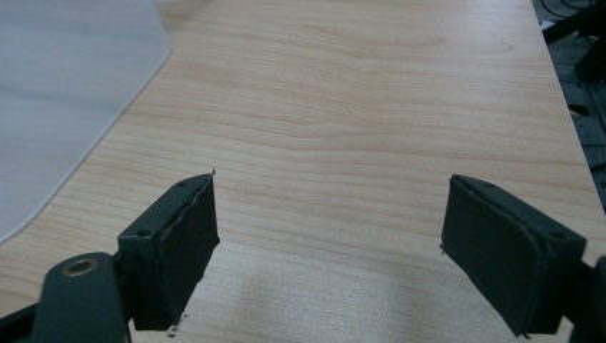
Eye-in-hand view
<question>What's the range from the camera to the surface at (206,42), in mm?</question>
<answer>225 millimeters</answer>
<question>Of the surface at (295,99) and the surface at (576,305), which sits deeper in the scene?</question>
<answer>the surface at (295,99)</answer>
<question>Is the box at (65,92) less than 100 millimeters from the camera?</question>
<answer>no</answer>
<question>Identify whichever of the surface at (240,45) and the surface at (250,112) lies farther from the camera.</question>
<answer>the surface at (240,45)</answer>
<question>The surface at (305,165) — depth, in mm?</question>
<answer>154 millimeters</answer>
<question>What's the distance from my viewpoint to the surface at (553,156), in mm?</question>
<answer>150 millimeters</answer>
